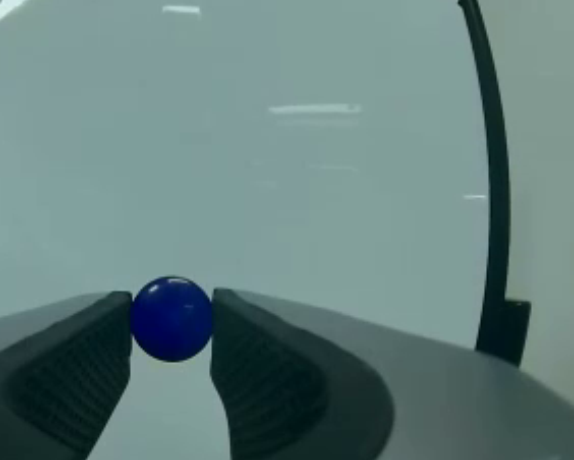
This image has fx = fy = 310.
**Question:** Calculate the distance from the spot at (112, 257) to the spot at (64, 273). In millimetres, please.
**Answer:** Approx. 35mm.

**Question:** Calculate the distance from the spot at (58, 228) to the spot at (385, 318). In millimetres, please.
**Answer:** Approx. 215mm.

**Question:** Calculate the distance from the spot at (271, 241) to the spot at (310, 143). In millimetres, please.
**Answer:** Approx. 66mm.

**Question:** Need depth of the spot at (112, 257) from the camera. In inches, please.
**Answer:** Approx. 6.7in.

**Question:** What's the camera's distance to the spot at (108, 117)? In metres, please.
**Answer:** Approx. 0.166m.

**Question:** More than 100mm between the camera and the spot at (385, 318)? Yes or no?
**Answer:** Yes.

